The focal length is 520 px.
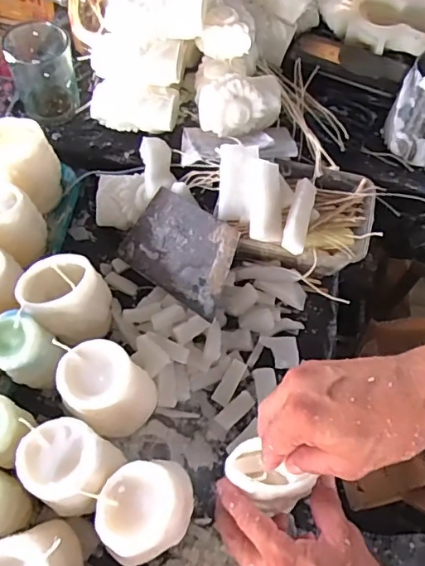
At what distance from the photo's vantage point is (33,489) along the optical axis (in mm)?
405

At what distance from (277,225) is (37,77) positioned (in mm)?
320

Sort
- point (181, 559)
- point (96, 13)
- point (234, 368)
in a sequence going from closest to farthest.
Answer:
point (181, 559) < point (234, 368) < point (96, 13)

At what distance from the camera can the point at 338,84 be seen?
66.6 cm

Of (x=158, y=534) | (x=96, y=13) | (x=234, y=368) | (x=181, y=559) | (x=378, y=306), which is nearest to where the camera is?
(x=158, y=534)

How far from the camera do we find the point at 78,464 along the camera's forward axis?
412 millimetres

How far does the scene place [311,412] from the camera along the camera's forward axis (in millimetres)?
334

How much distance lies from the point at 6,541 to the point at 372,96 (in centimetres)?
62.4

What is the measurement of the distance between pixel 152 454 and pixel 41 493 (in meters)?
0.137

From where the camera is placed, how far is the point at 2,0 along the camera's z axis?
143.1 cm

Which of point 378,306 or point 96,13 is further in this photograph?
point 378,306

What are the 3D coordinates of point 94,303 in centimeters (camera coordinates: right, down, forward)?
(-11.5, 2.0, 51.0)

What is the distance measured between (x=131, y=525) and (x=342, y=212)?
381 mm

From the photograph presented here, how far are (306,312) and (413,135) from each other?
239 mm

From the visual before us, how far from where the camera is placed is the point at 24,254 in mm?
560

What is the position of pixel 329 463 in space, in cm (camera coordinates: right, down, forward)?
(7.9, 12.2, 34.9)

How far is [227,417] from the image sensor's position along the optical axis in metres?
0.522

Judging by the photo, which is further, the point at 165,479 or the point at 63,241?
the point at 63,241

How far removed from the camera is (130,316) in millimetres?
562

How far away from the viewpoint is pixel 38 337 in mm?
466

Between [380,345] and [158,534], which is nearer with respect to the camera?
[158,534]

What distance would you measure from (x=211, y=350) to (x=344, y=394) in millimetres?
224

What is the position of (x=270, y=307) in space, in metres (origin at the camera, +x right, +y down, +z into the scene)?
(0.064, 0.027, 0.572)
